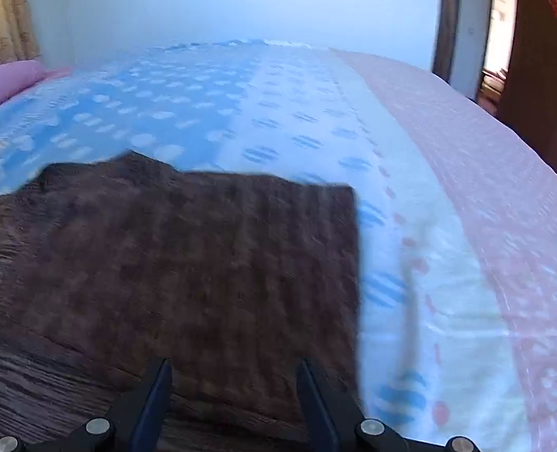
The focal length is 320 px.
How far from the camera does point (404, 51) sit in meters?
1.802

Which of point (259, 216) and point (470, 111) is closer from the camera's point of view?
point (259, 216)

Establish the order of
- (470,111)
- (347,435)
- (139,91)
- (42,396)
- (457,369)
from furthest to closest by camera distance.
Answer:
(470,111) > (139,91) > (457,369) > (42,396) > (347,435)

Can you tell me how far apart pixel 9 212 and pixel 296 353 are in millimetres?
289

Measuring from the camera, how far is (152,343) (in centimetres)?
13.5

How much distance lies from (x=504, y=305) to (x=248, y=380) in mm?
181

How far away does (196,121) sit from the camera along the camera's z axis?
35.9 cm

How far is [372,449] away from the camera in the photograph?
59 millimetres

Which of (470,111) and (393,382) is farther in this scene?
(470,111)

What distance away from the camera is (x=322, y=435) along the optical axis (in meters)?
0.070

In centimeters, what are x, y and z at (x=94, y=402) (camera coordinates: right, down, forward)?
(-8.1, 7.7, 10.9)

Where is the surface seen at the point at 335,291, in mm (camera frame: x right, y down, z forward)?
(31, 34, 167)

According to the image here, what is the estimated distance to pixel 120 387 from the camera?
116 millimetres

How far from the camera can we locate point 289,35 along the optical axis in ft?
5.885

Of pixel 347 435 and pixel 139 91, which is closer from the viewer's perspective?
pixel 347 435

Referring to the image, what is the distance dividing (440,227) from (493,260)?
5.3cm

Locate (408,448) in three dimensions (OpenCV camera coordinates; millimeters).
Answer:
(34, 51, 59)

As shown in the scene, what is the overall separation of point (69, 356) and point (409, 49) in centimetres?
232.6

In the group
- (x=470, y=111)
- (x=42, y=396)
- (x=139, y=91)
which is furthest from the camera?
(x=470, y=111)

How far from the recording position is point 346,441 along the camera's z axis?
0.062 m

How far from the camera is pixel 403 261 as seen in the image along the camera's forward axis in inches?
7.98

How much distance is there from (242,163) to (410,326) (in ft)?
0.635

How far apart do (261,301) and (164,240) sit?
75mm
